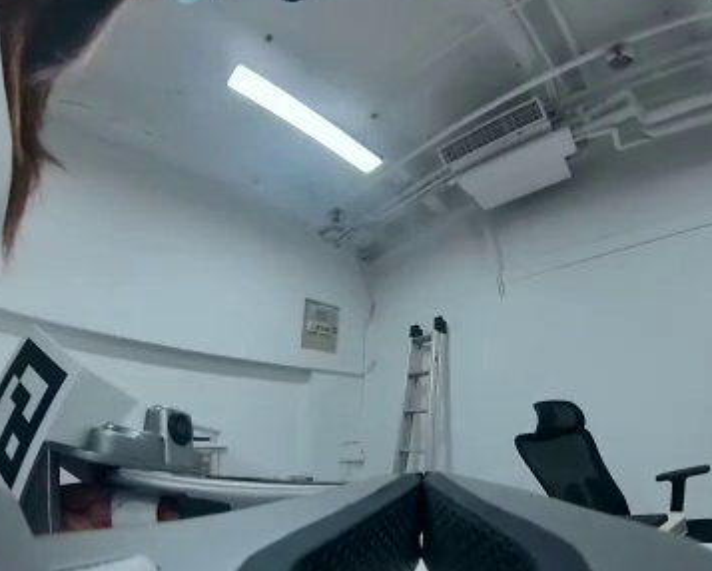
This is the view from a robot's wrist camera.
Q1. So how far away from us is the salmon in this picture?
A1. I can't tell, because I don't see any salmon.

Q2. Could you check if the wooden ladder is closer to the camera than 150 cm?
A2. There isn't a wooden ladder in this view.

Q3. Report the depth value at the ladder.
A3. 252 cm

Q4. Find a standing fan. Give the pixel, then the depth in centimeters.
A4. I can't find the standing fan in this picture.

